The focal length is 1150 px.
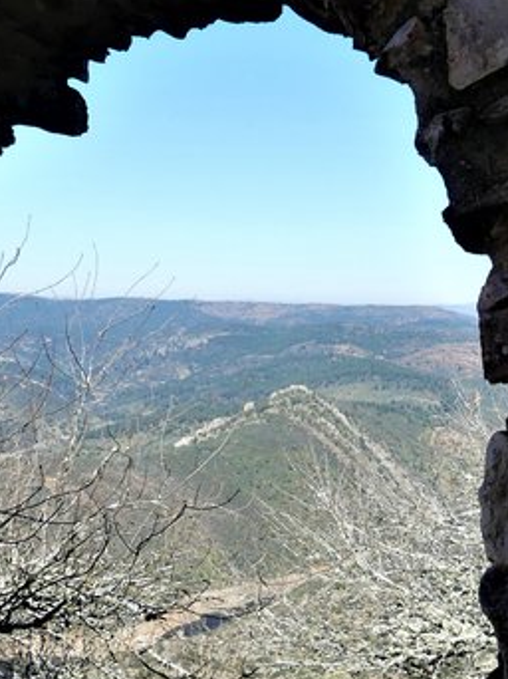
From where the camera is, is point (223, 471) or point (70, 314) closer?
point (70, 314)

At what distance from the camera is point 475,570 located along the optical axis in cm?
901

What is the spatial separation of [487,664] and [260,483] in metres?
3.22

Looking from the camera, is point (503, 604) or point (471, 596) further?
point (471, 596)

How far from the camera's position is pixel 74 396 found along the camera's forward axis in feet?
24.2

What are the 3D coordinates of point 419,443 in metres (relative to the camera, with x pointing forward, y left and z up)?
(12.25, -1.78, -1.12)

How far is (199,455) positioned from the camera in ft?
30.3

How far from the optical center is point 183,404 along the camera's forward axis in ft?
33.2

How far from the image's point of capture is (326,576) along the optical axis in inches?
370

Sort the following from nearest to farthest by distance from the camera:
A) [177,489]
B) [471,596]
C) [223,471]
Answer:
1. [177,489]
2. [471,596]
3. [223,471]

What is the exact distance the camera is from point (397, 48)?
176cm

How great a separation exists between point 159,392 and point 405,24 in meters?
9.57

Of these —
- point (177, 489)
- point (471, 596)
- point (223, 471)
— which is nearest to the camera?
point (177, 489)

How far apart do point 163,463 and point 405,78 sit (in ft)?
19.4

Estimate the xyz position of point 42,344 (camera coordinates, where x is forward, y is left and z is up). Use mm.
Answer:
(7382, 1355, -36)

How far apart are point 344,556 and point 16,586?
3.81 m

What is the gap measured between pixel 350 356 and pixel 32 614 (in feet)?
46.1

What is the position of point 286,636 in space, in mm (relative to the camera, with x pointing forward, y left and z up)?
(9197, -266, -2402)

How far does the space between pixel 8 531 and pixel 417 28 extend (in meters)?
5.38

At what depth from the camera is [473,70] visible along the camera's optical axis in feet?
5.46

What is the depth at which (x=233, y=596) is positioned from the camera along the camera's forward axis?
31.4ft

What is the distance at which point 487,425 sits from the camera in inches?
441
